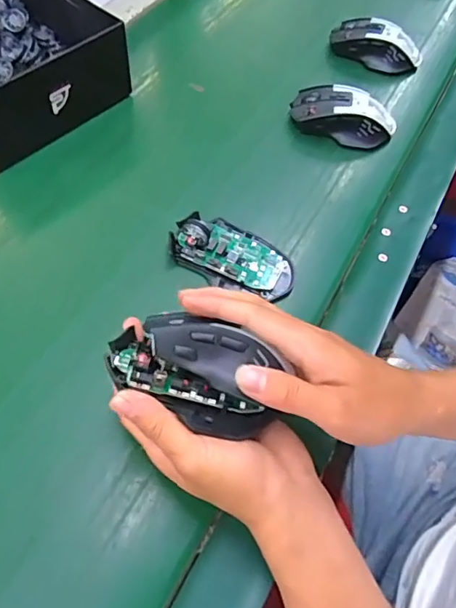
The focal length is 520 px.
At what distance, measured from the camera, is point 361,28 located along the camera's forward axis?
62.1 cm

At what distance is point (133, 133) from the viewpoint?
0.575m

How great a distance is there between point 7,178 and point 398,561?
0.525m

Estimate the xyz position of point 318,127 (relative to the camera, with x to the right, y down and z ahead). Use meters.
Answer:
(0.100, -0.197, 0.553)

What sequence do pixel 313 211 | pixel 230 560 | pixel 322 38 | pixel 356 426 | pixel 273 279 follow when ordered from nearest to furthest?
pixel 356 426
pixel 230 560
pixel 273 279
pixel 313 211
pixel 322 38

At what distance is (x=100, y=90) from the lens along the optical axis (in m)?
0.549

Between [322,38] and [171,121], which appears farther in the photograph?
[322,38]

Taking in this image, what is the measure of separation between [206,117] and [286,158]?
123 millimetres

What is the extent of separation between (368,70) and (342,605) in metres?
0.573

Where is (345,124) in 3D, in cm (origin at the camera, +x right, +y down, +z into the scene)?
(12.7, -19.7, 54.2)

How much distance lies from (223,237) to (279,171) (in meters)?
0.130

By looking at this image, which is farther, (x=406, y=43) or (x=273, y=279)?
(x=406, y=43)

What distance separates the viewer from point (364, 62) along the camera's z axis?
62.9cm

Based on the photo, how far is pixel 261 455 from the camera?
319 millimetres

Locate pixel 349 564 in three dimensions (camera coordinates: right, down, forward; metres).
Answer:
(0.071, 0.151, 0.328)

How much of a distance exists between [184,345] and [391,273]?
0.245m

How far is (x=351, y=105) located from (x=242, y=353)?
0.352 meters

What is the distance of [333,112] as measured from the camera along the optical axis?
0.537 m

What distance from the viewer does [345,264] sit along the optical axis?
1.597ft

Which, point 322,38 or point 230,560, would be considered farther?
point 322,38

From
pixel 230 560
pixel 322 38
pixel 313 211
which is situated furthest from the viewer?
pixel 322 38

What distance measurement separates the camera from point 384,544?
52.7cm

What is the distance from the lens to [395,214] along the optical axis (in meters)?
0.519
